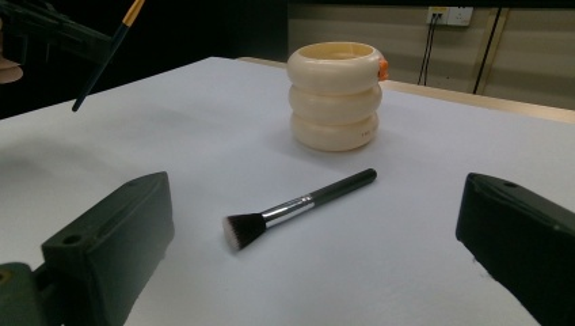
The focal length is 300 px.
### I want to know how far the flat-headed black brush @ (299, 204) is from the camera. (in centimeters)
24 centimetres

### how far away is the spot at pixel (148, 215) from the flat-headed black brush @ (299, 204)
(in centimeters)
18 centimetres

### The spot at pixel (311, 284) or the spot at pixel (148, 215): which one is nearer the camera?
the spot at pixel (148, 215)

